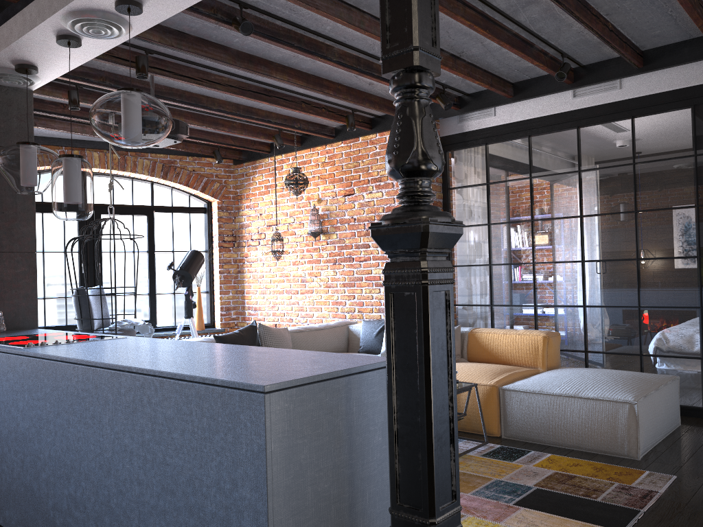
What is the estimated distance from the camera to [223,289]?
7.61m

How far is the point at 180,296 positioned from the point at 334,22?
41833 millimetres

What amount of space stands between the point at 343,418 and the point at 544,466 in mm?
2087

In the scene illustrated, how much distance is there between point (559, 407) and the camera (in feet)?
12.6

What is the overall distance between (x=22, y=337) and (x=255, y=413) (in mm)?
2235

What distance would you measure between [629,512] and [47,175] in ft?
11.6

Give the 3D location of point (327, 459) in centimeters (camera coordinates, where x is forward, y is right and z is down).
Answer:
(178, -7, 56)

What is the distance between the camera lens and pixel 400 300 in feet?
5.49

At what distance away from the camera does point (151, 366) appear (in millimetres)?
2032

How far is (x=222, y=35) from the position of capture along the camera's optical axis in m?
3.99

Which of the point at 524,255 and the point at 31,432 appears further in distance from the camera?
the point at 524,255

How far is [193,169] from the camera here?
745 cm

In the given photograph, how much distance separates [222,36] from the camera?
4.00 metres

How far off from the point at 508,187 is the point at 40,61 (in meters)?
3.80

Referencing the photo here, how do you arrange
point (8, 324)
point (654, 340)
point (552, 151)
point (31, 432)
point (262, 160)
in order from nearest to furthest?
point (31, 432) < point (8, 324) < point (654, 340) < point (552, 151) < point (262, 160)

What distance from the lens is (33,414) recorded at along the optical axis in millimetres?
2578

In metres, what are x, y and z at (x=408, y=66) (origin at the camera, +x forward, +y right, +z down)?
(1.65, 0.16, -0.54)

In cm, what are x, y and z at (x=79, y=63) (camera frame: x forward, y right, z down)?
(356, -159, -119)

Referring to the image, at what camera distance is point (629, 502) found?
2889 millimetres

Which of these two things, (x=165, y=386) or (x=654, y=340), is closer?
(x=165, y=386)

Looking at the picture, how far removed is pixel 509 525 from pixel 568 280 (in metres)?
2.90

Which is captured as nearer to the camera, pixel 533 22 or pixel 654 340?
pixel 533 22

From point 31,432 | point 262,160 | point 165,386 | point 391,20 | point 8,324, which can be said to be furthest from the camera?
point 262,160
